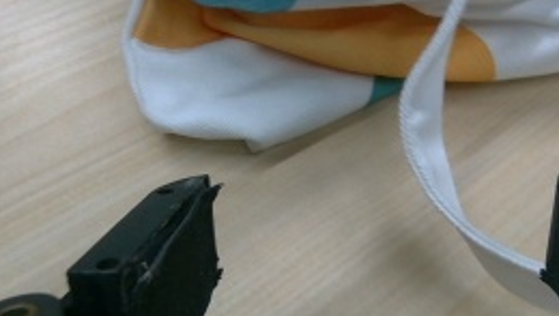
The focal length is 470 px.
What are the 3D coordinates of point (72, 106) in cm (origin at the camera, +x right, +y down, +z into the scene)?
(-7.9, -2.0, 19.4)

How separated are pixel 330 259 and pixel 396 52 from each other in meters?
0.083

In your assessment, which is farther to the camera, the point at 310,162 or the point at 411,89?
the point at 310,162

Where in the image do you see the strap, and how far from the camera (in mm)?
[435, 158], 134 mm

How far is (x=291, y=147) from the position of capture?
179 millimetres

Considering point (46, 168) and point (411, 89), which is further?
point (46, 168)

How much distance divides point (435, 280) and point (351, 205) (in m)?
0.038

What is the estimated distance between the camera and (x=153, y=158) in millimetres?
178

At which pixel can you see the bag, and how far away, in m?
(246, 93), 0.178 m

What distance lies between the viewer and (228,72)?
184 millimetres

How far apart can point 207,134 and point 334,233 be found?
5.7 centimetres

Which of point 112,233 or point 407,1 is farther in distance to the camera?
point 407,1

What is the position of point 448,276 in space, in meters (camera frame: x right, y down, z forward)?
(0.055, 0.039, 0.146)

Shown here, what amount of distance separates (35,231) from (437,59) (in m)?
0.138

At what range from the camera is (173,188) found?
9.4 cm

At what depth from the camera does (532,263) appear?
10.9cm

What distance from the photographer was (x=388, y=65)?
0.178 m

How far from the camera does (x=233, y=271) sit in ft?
0.496

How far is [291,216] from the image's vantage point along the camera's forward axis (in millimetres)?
162
